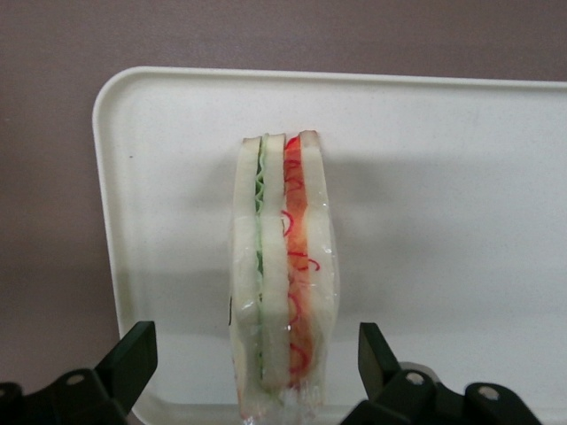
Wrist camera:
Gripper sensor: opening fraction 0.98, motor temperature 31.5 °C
Report the sandwich seen at <283, 274>'s offset above or below the gripper's aim line in the gripper frame. Use centimetres. Positive means down.
-3
For alignment with the sandwich seen at <283, 274>, is a left correction of the hand required? (yes/no)
No.
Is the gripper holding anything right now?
No, the black fingers are apart and not touching anything they could be gripping.
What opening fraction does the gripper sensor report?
0.98
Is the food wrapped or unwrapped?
It is wrapped in clear plastic.
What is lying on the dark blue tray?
The tray is white, not dark blue, and a sandwich is lying on it.
